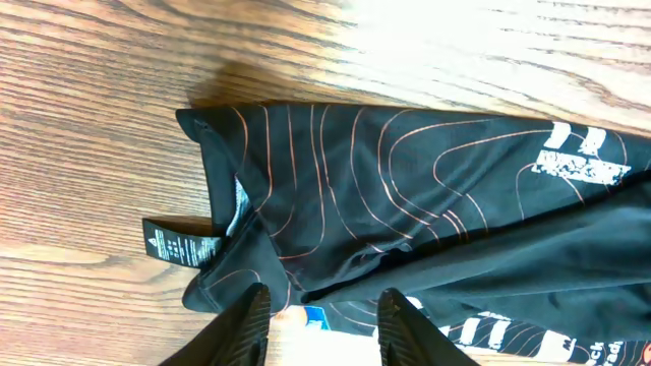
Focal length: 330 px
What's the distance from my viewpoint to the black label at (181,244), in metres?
0.195 metres.
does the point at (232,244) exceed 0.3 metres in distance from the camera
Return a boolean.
False
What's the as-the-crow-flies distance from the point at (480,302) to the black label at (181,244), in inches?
7.5 inches.
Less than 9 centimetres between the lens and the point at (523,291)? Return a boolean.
False
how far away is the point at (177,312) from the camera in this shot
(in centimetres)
23.4 centimetres.
